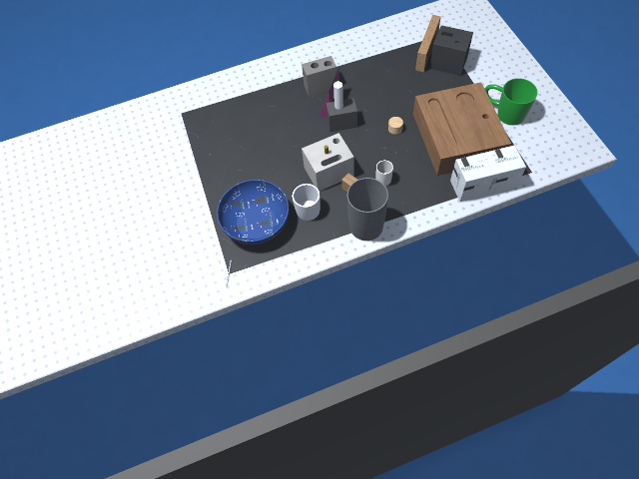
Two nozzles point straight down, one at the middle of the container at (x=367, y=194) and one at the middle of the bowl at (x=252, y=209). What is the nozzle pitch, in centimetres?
23 cm
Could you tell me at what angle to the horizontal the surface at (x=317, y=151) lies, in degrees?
0°
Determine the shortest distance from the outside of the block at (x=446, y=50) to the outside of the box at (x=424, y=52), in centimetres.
1 cm
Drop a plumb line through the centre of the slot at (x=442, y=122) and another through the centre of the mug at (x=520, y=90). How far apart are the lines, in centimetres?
18 cm
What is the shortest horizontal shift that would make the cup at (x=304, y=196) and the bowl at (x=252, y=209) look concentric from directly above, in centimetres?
11 cm
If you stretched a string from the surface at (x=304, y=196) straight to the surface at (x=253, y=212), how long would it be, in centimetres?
11 cm
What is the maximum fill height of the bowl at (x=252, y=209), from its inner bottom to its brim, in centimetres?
5 cm
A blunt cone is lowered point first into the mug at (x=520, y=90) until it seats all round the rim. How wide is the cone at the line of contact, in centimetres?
7 cm
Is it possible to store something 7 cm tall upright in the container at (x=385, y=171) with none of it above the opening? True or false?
false
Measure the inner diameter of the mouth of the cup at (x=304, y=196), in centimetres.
5 cm
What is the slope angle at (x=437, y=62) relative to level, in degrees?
90°
